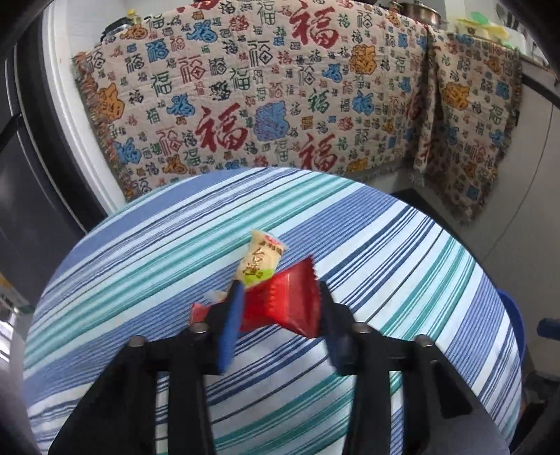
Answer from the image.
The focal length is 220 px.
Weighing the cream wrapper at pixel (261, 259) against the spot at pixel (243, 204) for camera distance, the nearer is the cream wrapper at pixel (261, 259).
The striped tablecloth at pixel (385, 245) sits 21.3 centimetres from the camera.
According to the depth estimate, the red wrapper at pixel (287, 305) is 10.0 centimetres from the camera.
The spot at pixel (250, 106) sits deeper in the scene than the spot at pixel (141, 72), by 14.3 centimetres.
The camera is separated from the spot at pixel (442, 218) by 68.3 centimetres.
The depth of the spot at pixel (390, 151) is 61.9 centimetres.
